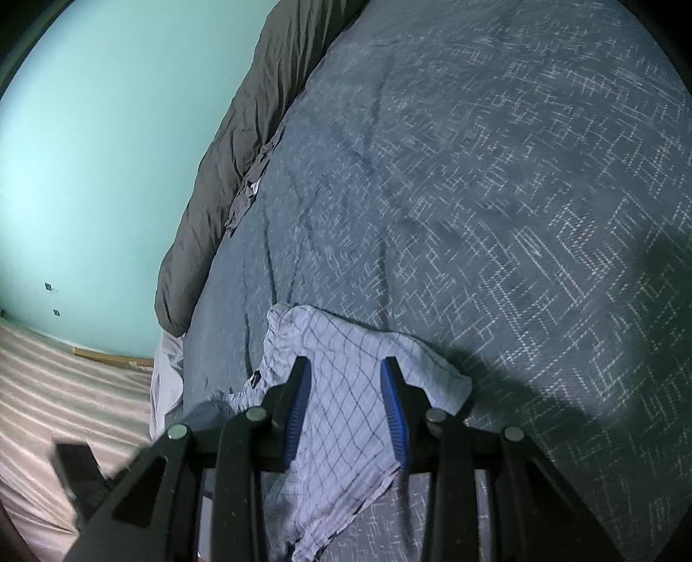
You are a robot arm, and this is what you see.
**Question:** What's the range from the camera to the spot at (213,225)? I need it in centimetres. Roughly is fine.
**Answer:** 80 cm

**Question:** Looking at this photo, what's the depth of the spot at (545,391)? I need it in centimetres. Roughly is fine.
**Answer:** 8 cm

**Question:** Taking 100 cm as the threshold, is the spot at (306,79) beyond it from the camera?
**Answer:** No

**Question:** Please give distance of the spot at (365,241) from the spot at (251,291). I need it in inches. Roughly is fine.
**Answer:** 11 in

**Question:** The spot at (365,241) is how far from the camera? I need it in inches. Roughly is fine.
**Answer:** 9 in

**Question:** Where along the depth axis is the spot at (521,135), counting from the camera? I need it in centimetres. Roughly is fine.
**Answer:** 11 cm

